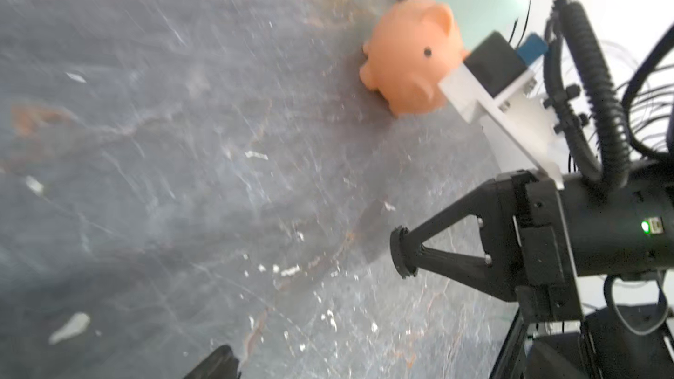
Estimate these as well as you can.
distance camera to the peach-tan piggy bank: 297 mm
lateral correction for the peach-tan piggy bank: right
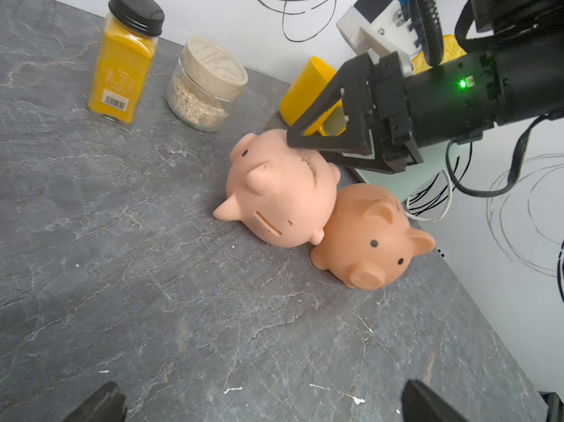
distance camera to the peach-tan piggy bank at column 280, row 185: 269 mm
lateral correction for the peach-tan piggy bank at column 280, row 185: right
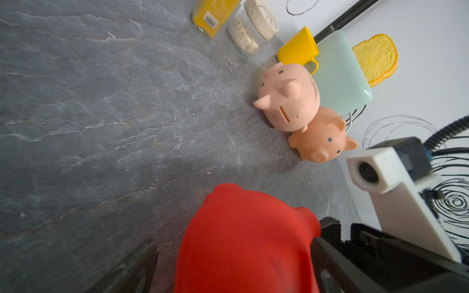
distance camera to the peach-tan piggy bank at column 325, row 141: 314 mm
lateral correction for the peach-tan piggy bank at column 325, row 141: right
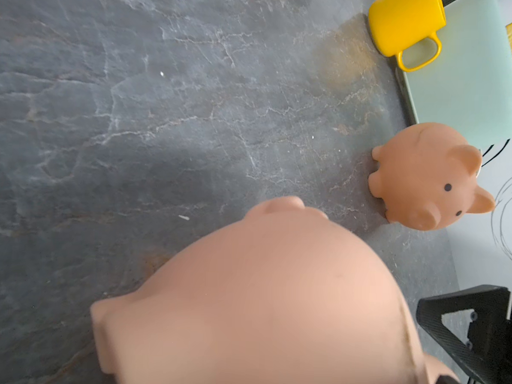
distance camera to the peach-tan piggy bank at column 424, row 179: 290 mm
lateral correction for the peach-tan piggy bank at column 424, row 179: right
